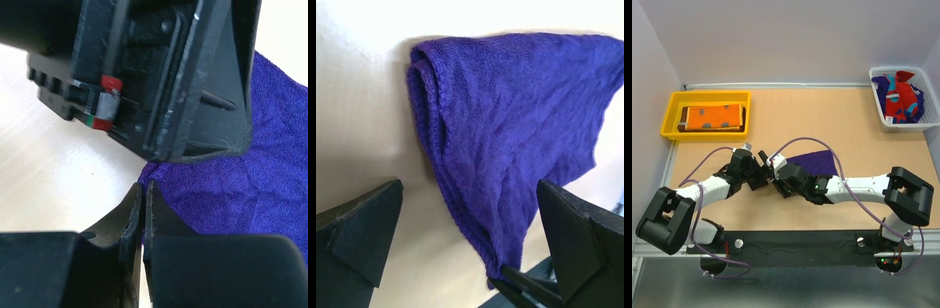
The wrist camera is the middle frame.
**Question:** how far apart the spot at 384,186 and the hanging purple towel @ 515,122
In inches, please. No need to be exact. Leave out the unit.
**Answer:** 4

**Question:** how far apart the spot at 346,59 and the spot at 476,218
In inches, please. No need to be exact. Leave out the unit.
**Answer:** 4

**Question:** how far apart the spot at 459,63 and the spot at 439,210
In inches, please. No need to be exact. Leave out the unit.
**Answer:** 4

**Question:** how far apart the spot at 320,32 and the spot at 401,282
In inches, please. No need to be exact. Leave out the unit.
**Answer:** 7

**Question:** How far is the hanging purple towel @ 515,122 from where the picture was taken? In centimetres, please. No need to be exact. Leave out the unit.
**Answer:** 20

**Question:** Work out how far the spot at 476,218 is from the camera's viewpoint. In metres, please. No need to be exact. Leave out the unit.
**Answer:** 0.16

